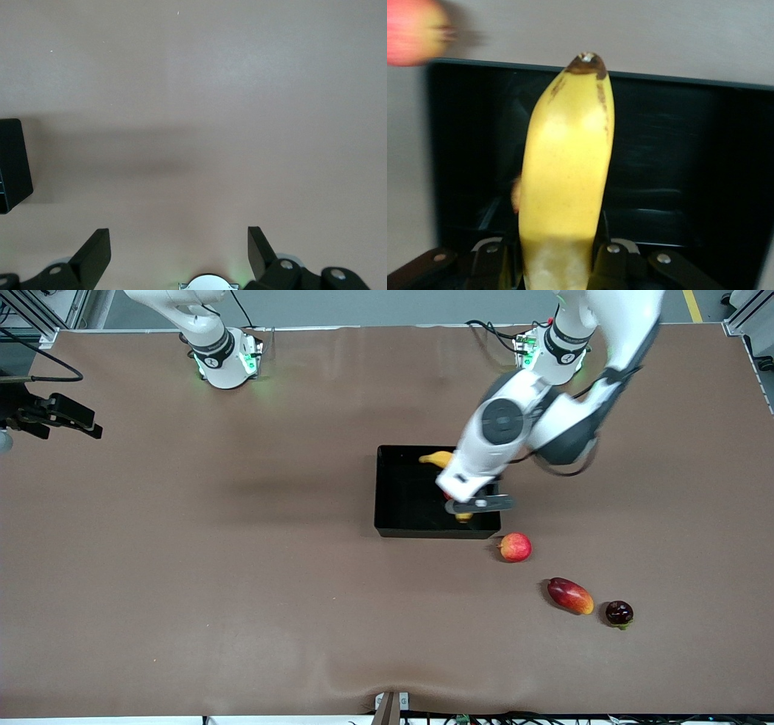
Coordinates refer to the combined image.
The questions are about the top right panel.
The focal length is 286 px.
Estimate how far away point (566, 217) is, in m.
0.117
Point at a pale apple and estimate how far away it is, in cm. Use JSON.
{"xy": [395, 25], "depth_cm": 24.3}
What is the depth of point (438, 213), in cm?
27.4
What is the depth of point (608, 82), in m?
0.111
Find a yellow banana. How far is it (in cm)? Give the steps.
Location: (566, 170)
Edge pixels: (523, 170), (605, 184)
Apparent span = √((605 - 523)² + (184 - 170)²) = 83 px
Physical span ≈ 3.4 cm
Depth = focal length × physical span / apparent span = 286 × 3.4 / 83 = 11.7 cm
